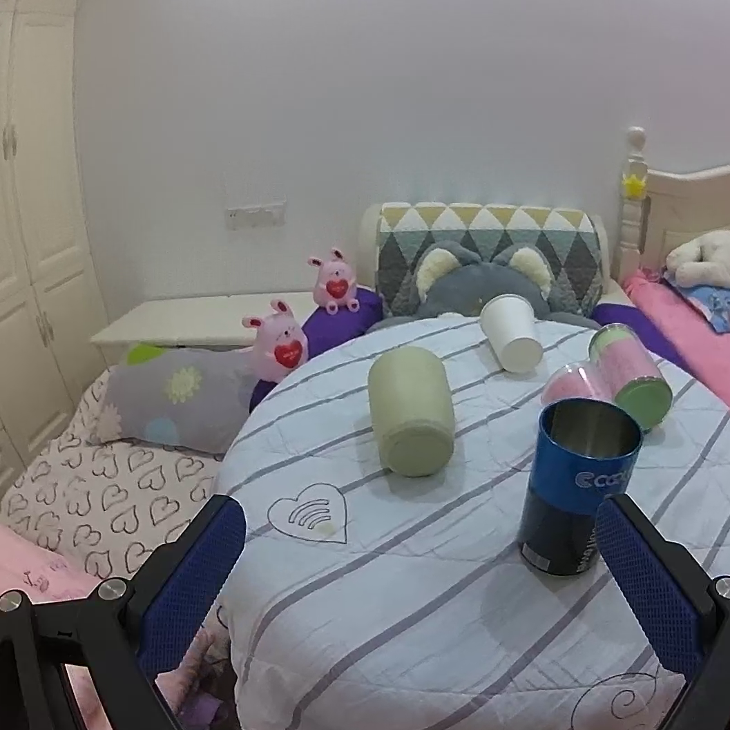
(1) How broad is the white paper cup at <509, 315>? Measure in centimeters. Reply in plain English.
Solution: The white paper cup at <509, 315> measures 6.1 centimeters across.
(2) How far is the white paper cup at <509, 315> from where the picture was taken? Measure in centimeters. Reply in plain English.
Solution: The white paper cup at <509, 315> is at a depth of 50.7 centimeters.
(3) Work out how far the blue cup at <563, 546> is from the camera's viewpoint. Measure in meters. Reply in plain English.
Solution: The camera is separated from the blue cup at <563, 546> by 0.242 meters.
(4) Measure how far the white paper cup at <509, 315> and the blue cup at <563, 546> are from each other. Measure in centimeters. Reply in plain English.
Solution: distance from the white paper cup at <509, 315> to the blue cup at <563, 546> is roughly 32.0 centimeters
